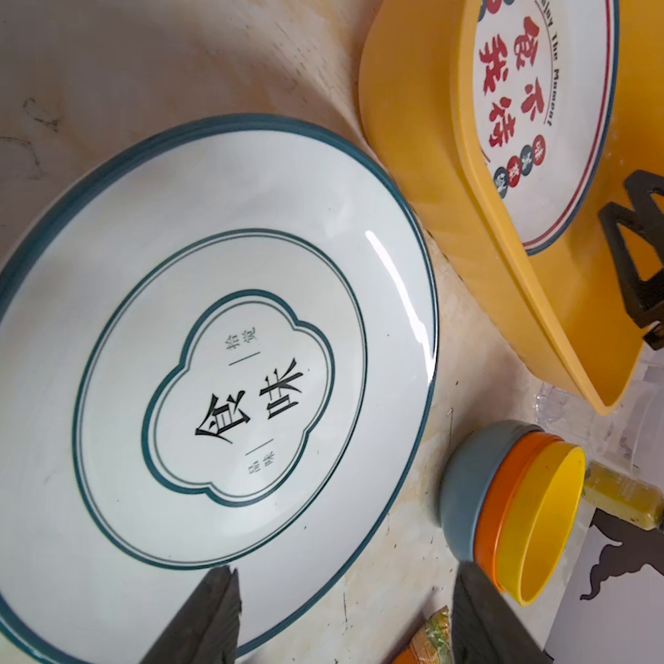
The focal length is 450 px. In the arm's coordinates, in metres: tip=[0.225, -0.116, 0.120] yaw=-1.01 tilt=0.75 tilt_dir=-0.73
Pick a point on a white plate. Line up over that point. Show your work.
White plate: at (189, 403)
Going straight down, the gripper lands at: (157, 433)
Gap right in the picture: about 0.013 m
Gap up in the picture: about 0.007 m
Picture right, in the arm's axes = (cos(yaw), sin(yaw)) = (cos(-1.01), sin(-1.01)) = (0.532, -0.847)
Picture up, in the arm's axes = (-sin(yaw), cos(yaw)) = (0.847, 0.532)
Move = gap right * picture right + gap up * picture up = 0.013 * (0.532, -0.847) + 0.007 * (0.847, 0.532) = (0.013, -0.007) m
Goal = tip + move = (0.225, -0.116) + (0.013, -0.007) = (0.238, -0.123) m
Length of the move = sqrt(0.013^2 + (-0.007)^2) = 0.015 m
Lined up already (within 0.02 m)? 0.015 < 0.02, so yes
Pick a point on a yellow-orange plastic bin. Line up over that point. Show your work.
Yellow-orange plastic bin: at (424, 112)
Going straight down, the gripper lands at: (157, 433)
Gap right in the picture: about 0.099 m
Gap up in the picture: about 0.105 m
Picture right, in the arm's axes = (cos(yaw), sin(yaw)) = (cos(-1.01), sin(-1.01)) = (0.532, -0.847)
Picture up, in the arm's axes = (-sin(yaw), cos(yaw)) = (0.847, 0.532)
Move = gap right * picture right + gap up * picture up = 0.099 * (0.532, -0.847) + 0.105 * (0.847, 0.532) = (0.142, -0.028) m
Goal = tip + move = (0.225, -0.116) + (0.142, -0.028) = (0.367, -0.144) m
Length of the move = sqrt(0.142^2 + (-0.028)^2) = 0.145 m
Lined up already (within 0.02 m)? 0.145 >= 0.02, so no
